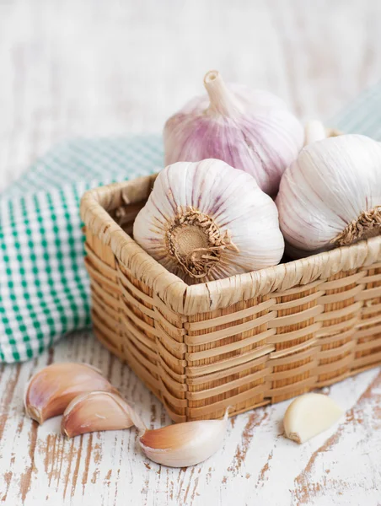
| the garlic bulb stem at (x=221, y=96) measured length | 0.020 metres |
